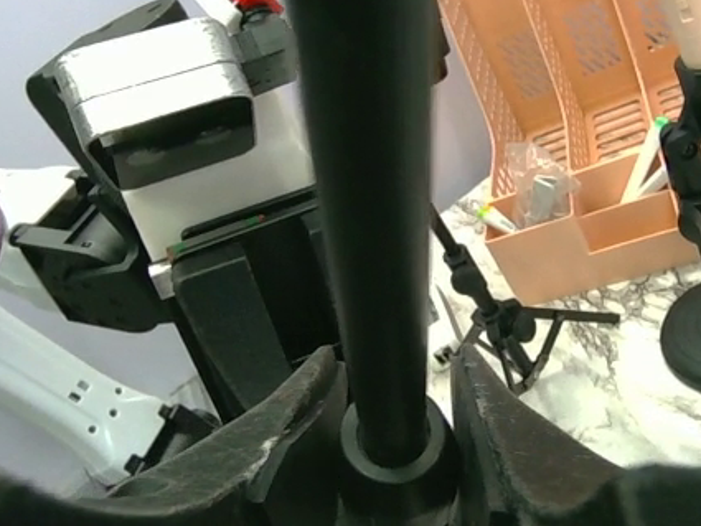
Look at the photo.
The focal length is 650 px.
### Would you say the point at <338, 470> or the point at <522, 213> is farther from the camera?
The point at <522, 213>.

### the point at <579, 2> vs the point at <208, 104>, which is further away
The point at <579, 2>.

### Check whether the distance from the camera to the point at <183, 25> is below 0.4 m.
Yes.

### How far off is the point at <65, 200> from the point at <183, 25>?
0.196 m.

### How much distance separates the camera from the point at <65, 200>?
0.331 m.

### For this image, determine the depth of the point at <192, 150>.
0.181 m.

